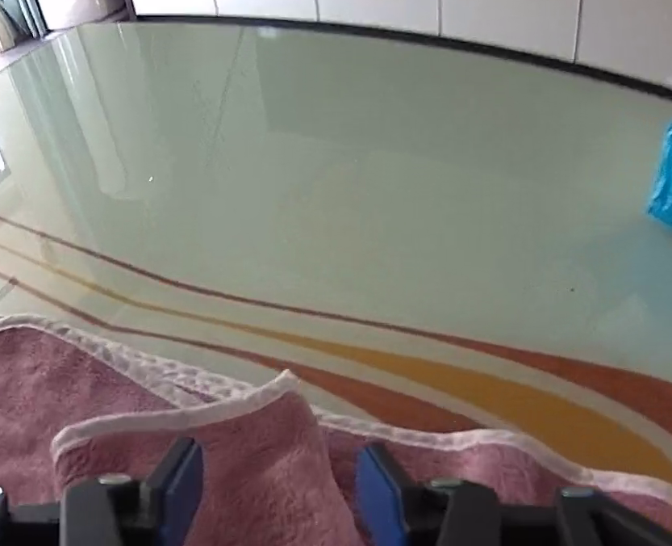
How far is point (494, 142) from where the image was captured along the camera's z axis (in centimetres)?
37.1

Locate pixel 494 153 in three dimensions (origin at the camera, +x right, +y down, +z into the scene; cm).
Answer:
(9.9, -7.5, 36.3)

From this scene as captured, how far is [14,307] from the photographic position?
0.969 feet

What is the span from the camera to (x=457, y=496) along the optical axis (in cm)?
8.8

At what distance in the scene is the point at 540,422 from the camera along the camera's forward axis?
0.23m

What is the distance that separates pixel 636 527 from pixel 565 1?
1.53 meters

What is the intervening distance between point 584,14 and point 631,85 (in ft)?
0.72

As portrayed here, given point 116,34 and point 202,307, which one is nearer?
point 202,307

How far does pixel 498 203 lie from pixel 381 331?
0.370 ft

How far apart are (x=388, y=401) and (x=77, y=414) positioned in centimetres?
13.2

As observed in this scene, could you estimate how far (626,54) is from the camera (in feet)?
4.32

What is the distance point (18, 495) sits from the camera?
0.21 metres

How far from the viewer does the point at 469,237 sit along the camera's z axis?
308 millimetres

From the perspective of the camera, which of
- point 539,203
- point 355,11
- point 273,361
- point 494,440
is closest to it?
point 494,440

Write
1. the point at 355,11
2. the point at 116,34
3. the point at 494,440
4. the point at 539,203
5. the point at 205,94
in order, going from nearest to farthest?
1. the point at 494,440
2. the point at 539,203
3. the point at 205,94
4. the point at 116,34
5. the point at 355,11

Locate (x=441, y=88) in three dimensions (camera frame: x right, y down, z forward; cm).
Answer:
(8.0, -13.7, 42.8)

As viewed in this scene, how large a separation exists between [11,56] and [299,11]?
120.7 centimetres

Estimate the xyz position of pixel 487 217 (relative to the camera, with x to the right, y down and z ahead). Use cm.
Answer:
(8.2, -3.0, 31.8)

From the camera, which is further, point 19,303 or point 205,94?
point 205,94

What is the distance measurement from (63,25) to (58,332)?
225.0 cm

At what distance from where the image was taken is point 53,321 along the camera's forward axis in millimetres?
287

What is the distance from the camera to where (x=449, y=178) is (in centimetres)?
34.6

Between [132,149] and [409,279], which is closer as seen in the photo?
[409,279]
